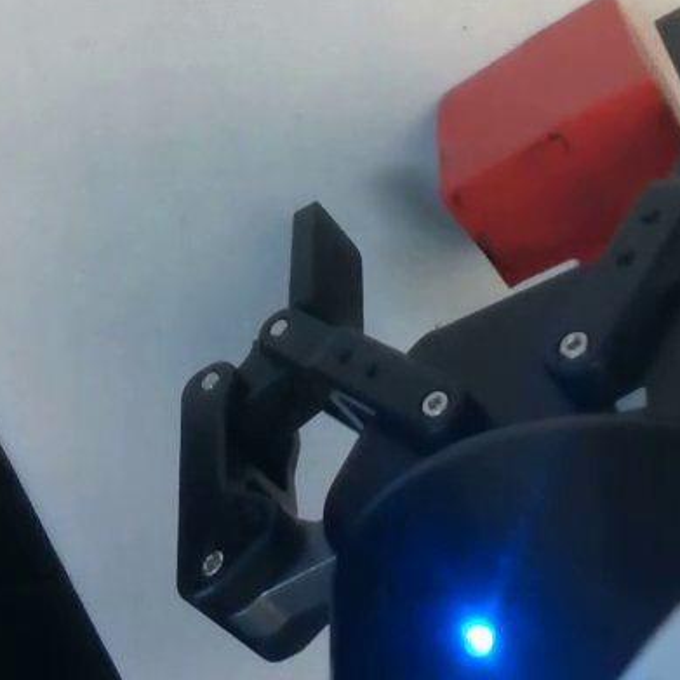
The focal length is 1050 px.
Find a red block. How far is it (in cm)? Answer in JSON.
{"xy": [555, 136], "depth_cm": 21.5}
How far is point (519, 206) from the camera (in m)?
0.224
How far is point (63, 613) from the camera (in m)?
1.332
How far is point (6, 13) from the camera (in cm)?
26.5
